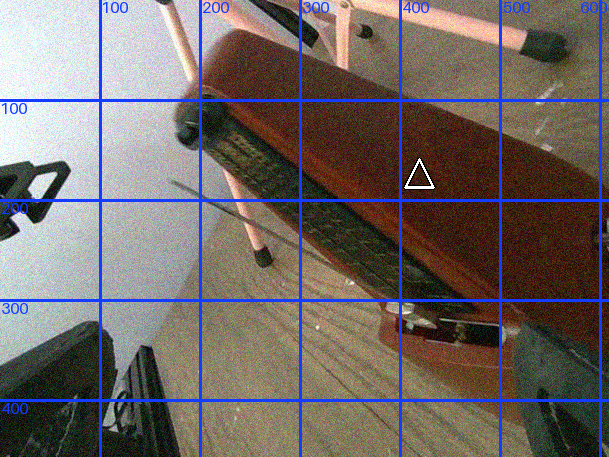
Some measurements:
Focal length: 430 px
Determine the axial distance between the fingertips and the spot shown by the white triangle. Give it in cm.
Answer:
The spot shown by the white triangle: 5.9 centimeters.
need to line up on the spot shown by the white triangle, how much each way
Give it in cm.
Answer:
You'd go 3.4 centimeters right and 1.8 centimeters up.
